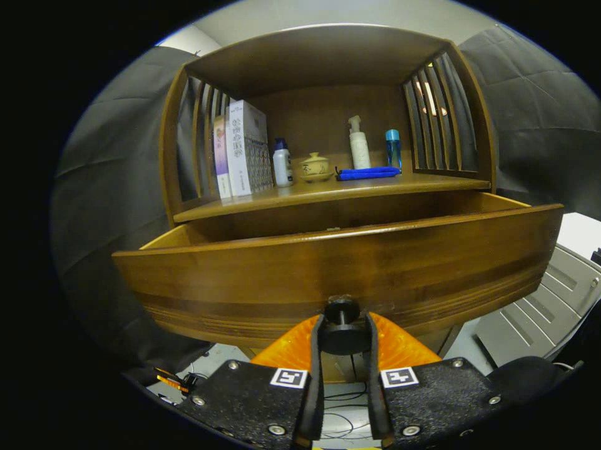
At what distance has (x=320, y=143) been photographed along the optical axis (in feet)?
1.819

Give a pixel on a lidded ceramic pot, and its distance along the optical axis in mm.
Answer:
(315,167), 466 mm

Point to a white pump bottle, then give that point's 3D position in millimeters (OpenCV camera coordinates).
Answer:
[358, 143], at (135, -238, 464)

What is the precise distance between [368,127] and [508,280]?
0.566 metres

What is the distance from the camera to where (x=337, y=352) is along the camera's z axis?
11.1 centimetres

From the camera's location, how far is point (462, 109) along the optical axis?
239 mm

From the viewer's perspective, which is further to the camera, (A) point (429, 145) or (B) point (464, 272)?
(A) point (429, 145)

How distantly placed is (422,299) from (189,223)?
346mm

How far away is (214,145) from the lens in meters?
0.428

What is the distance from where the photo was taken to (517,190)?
1.709 feet

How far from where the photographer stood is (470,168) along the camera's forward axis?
0.271 m

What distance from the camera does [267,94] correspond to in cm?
52.4

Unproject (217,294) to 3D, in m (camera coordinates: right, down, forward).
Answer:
(-0.073, 0.064, 0.154)

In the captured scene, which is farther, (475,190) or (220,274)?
(475,190)

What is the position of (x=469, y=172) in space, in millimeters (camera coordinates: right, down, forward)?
(292, -115, 262)

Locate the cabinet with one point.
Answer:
(325, 56)

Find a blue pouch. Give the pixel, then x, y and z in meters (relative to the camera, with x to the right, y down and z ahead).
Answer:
[369,172], at (0.143, -0.131, 0.411)

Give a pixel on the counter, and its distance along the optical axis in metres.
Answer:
(325, 190), 0.275 metres

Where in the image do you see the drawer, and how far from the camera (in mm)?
[339,275], 133 mm

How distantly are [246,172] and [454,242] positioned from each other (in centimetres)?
39.0

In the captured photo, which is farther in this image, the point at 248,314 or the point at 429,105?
the point at 429,105

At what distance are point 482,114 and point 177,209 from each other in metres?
0.531

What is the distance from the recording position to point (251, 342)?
168mm
